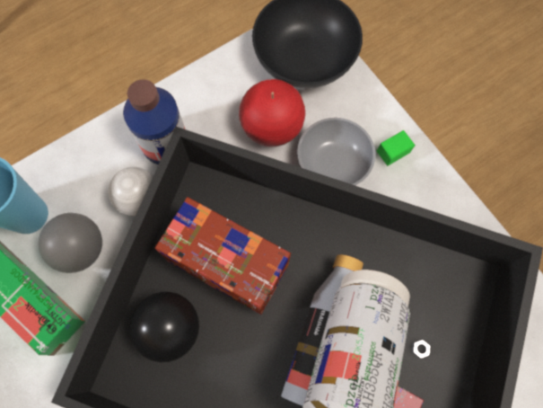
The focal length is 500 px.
Range to the jar at column 360, row 359?
[A] 408 mm [B] 196 mm [C] 850 mm

[A] 408 mm

From where the camera sits, does the point at column 283, row 90 lie nearer than the bowl at column 307, row 38?
[A] Yes [B] No

[A] Yes

Is the distance from the camera to the point at column 22, row 192 smaller than the distance from the camera to the point at column 389, row 59?
[A] Yes [B] No

[A] Yes

